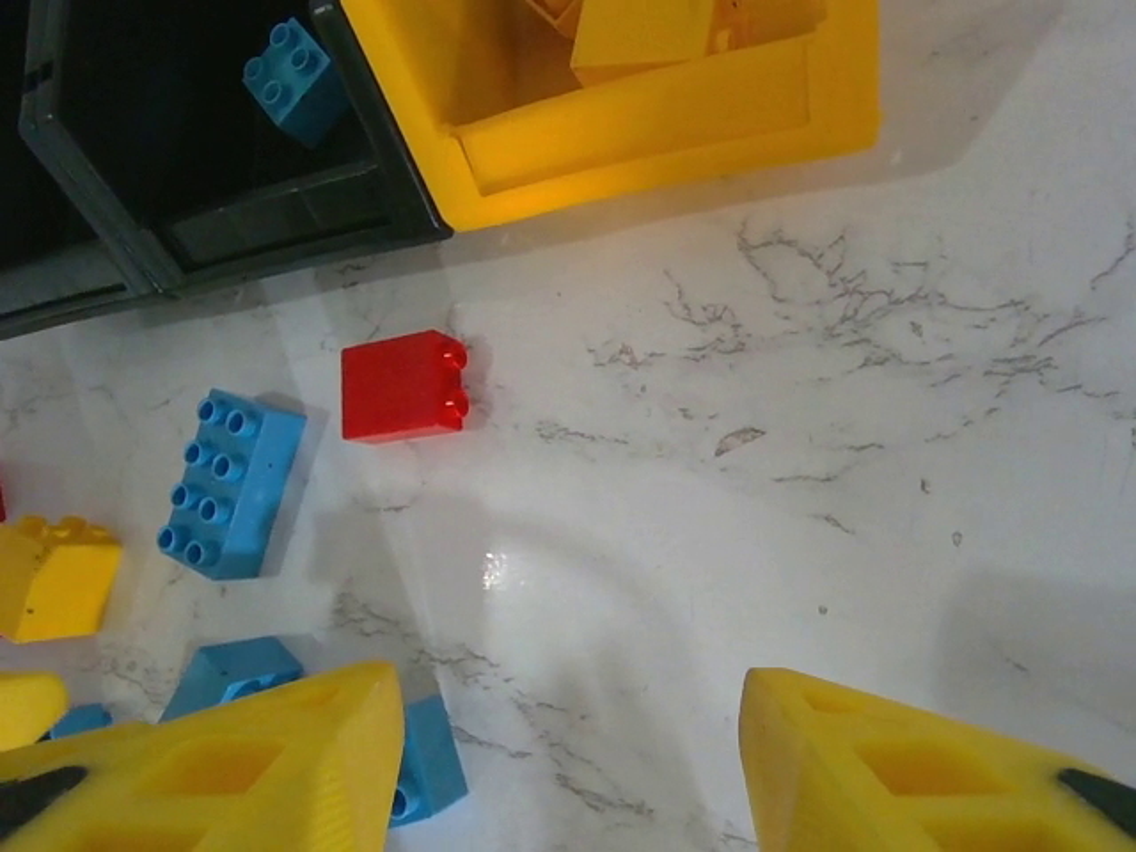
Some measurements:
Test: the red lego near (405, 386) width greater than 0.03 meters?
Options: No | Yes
Yes
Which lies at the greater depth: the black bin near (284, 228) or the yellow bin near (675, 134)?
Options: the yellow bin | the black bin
the black bin
